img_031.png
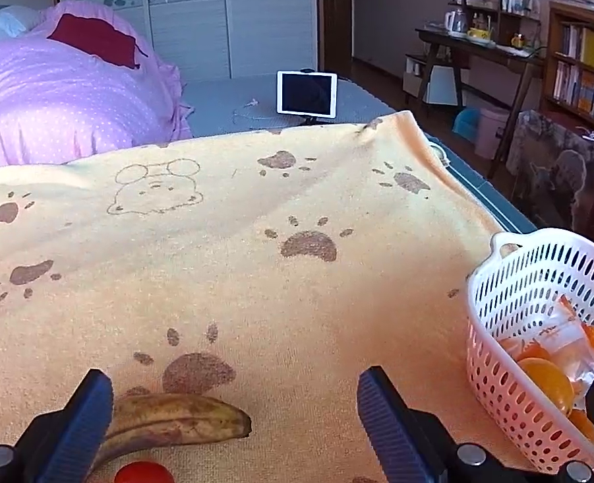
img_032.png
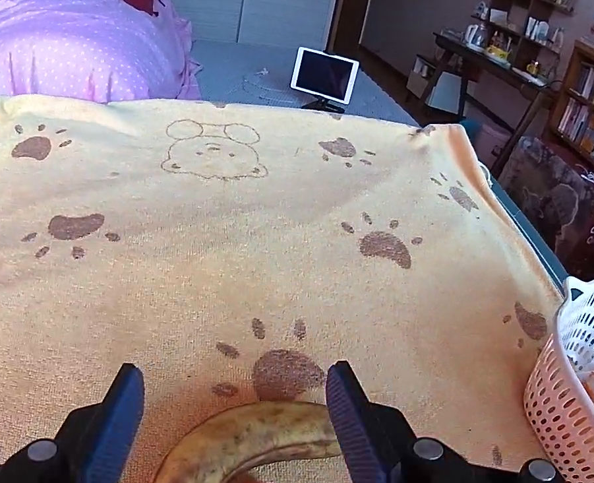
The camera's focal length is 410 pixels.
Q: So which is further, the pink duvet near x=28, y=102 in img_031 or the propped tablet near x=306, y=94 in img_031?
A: propped tablet
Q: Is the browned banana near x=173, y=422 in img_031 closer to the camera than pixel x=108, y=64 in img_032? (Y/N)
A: Y
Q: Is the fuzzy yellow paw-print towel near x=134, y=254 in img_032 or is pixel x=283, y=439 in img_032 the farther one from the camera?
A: fuzzy yellow paw-print towel near x=134, y=254 in img_032
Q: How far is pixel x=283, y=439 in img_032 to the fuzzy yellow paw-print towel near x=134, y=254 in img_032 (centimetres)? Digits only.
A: 15.3
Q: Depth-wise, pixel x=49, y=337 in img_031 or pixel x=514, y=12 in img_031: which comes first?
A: pixel x=49, y=337 in img_031
